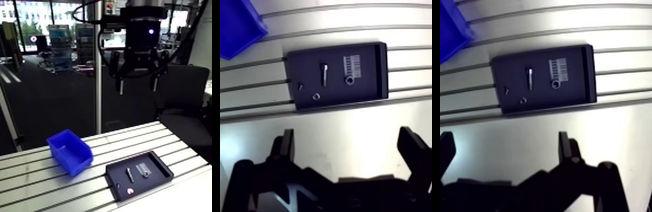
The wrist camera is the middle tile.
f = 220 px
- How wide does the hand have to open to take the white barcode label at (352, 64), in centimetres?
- Approx. 3.7 centimetres.
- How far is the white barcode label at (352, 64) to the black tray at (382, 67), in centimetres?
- Approx. 6.6 centimetres.
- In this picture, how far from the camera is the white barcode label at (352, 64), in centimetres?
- Approx. 45.7 centimetres.
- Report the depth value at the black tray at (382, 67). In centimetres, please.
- Approx. 43.9 centimetres.
